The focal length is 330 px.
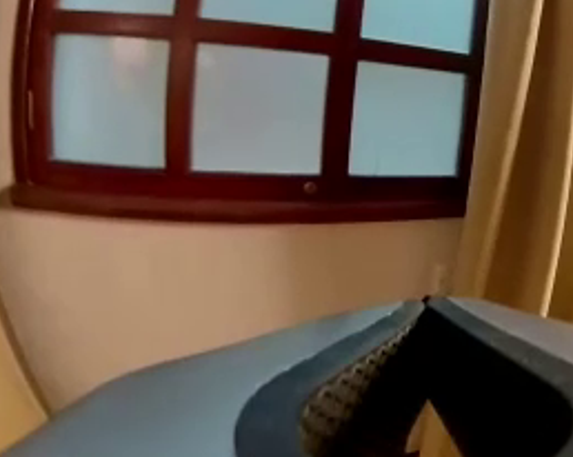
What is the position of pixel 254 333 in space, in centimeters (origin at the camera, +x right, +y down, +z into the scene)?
(-7.0, 21.2, 73.4)

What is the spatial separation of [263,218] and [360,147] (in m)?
0.217

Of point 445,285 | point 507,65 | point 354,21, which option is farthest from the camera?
point 445,285

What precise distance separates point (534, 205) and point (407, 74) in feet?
1.117

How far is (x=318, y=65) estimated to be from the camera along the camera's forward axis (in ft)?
1.790

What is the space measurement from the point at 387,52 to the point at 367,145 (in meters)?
0.180

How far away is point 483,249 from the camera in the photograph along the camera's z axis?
516mm

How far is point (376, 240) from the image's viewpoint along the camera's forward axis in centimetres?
66.1

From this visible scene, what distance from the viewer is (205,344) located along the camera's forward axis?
0.741 metres

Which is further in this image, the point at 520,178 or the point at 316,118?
the point at 316,118

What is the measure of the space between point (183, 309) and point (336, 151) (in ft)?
1.387

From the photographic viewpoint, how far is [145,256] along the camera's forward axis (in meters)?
0.664

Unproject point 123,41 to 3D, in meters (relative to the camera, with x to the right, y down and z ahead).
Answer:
(-0.299, -0.289, 0.537)

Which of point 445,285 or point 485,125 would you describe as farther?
point 445,285

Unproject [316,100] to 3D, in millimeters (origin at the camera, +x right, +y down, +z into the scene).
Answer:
(43, -220, 571)

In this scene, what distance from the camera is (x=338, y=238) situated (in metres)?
0.656

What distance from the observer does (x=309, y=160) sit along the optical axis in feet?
2.012

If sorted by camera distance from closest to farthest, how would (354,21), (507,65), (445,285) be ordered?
(507,65), (354,21), (445,285)

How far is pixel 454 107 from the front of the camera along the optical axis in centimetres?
57.0

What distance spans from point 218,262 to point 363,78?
428 millimetres

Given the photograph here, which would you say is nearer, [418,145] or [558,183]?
[558,183]

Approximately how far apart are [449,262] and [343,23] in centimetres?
54.8

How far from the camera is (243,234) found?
0.649 meters
